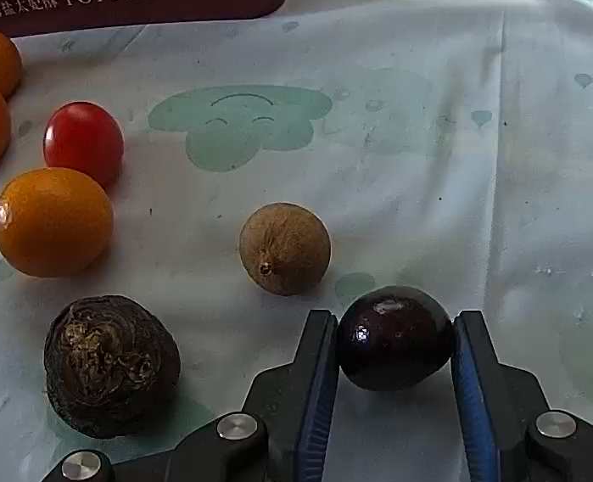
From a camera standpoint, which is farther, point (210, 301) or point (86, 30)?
point (86, 30)

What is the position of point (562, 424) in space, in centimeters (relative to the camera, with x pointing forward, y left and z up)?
(7.1, -4.0, -3.0)

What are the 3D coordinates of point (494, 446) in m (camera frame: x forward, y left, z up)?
(0.070, -0.028, -0.032)

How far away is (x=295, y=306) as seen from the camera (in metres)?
0.147

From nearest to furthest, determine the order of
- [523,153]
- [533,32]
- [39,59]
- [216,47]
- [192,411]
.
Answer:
1. [192,411]
2. [523,153]
3. [533,32]
4. [216,47]
5. [39,59]

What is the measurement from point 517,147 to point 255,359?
0.109 meters

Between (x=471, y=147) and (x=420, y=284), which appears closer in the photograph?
(x=420, y=284)

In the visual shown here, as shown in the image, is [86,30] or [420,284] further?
[86,30]

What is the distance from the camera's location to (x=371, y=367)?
11.3 cm

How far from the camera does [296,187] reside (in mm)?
169

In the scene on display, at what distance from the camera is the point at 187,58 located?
8.51 inches

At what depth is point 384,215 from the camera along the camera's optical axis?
0.516ft

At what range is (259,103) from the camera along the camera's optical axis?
193 mm

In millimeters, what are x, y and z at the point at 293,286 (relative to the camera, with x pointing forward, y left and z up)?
(137, 1, -12)

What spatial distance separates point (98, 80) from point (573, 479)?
23.0 cm

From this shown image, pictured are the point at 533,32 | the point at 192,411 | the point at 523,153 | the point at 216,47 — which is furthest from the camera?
the point at 216,47

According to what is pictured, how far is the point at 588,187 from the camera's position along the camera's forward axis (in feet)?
0.489

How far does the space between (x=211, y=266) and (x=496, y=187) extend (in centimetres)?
9.2

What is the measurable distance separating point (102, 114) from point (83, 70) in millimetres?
74

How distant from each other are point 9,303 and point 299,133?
0.120 meters

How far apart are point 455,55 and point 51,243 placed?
16.3cm

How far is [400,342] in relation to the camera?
0.110 metres

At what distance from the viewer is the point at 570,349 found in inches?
4.90
